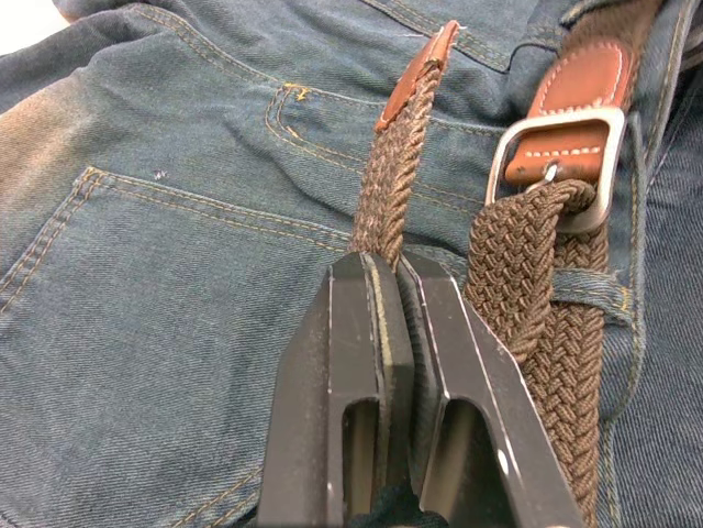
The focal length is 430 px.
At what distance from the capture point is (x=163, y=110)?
25.0cm

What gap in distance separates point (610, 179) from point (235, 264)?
5.81 inches

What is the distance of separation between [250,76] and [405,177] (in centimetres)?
19.9

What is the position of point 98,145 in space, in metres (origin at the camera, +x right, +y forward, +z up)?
(-0.138, 0.237, 0.064)

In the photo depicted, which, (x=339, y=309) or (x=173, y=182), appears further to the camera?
(x=173, y=182)

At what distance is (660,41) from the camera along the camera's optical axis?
13.4 centimetres

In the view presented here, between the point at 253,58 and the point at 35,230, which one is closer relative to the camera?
the point at 35,230

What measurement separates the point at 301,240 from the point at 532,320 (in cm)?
11.6

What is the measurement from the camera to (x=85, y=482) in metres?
0.156

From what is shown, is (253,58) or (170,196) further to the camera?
(253,58)

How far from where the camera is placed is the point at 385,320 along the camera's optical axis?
0.221ft

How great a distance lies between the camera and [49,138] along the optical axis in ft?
0.758

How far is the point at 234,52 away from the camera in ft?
0.869

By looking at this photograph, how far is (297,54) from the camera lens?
0.255 meters

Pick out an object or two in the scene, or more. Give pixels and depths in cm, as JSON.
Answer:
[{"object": "silver buckle", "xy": [555, 165], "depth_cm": 11.8}]

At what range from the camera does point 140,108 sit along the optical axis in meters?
0.249

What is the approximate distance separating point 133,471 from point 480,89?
0.727 feet

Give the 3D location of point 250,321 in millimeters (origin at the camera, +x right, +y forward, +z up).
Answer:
(-41, 179, -25)
